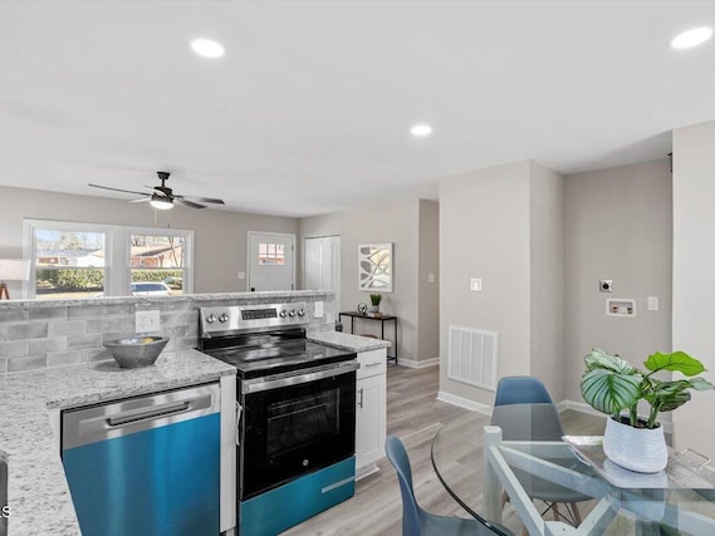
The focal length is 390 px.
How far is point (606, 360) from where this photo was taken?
52.5 inches

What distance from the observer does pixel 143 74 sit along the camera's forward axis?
85.7 inches

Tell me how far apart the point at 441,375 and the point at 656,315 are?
211 centimetres

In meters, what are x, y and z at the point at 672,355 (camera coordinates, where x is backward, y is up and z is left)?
(-1.23, -0.28, -1.02)

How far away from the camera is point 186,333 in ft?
7.88

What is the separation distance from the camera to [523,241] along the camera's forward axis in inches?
140

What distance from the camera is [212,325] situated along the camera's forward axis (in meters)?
2.39

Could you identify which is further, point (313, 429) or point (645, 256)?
point (645, 256)

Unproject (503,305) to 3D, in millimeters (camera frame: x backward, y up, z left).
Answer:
(-3704, -360, -1395)

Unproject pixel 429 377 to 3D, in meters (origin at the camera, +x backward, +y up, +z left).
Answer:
(-5.15, -1.44, -0.95)

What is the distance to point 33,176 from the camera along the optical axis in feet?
15.1

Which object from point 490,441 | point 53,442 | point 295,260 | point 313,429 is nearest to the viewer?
point 53,442

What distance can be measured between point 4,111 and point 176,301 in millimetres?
1833

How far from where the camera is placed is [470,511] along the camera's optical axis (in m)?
1.33

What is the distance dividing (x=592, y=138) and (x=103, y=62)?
10.7 ft

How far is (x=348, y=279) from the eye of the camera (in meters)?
6.79

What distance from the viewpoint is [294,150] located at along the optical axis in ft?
11.4

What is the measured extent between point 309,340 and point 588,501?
1807 millimetres

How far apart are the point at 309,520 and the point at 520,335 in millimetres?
2372

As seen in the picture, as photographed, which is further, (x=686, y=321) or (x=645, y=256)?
(x=645, y=256)

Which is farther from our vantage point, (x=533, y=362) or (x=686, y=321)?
(x=533, y=362)

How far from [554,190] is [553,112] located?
1.58m

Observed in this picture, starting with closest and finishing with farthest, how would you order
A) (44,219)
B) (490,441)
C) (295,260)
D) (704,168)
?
(490,441) → (704,168) → (44,219) → (295,260)
